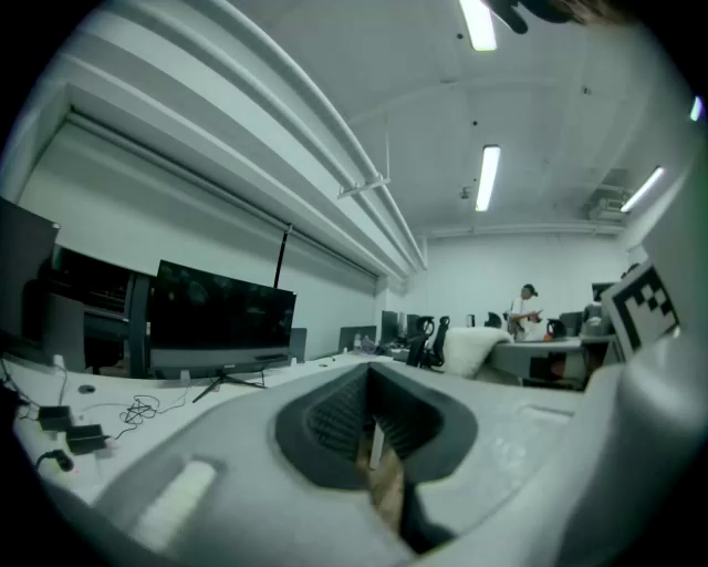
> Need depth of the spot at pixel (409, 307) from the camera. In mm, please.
~2706 mm
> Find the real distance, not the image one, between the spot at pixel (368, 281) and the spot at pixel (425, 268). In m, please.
~0.894 m
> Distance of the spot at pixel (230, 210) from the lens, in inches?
~30.1 in
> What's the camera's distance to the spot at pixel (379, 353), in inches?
~51.9 in
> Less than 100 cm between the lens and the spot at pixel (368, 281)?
no
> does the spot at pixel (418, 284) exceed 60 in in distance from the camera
yes
